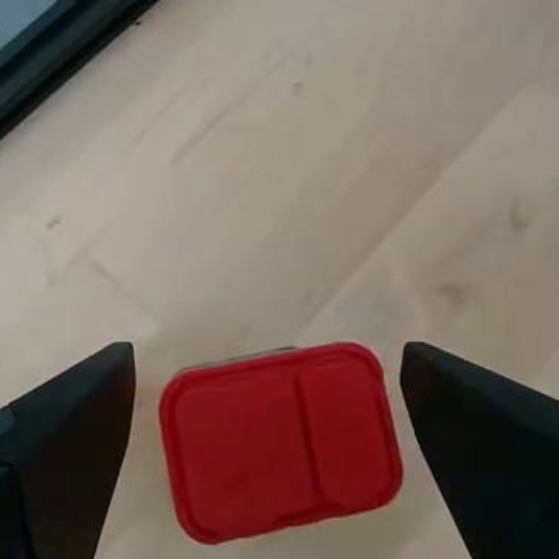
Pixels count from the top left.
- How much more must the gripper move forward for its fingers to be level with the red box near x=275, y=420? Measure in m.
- 0.020 m.
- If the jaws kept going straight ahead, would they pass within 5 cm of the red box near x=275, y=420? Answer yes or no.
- yes
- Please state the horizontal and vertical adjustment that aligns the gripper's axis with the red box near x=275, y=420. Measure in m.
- 0.005 m right and 0.026 m down.
